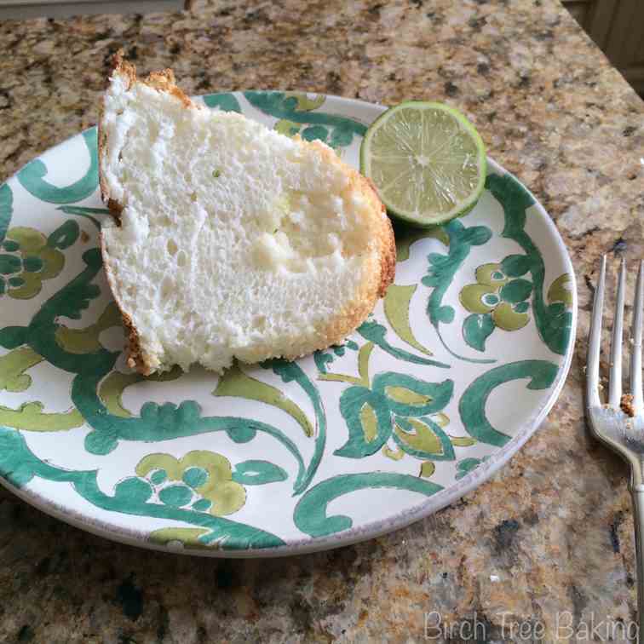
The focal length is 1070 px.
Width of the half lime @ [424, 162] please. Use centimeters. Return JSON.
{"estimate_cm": 4.8}

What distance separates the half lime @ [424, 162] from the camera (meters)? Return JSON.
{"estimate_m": 0.392}

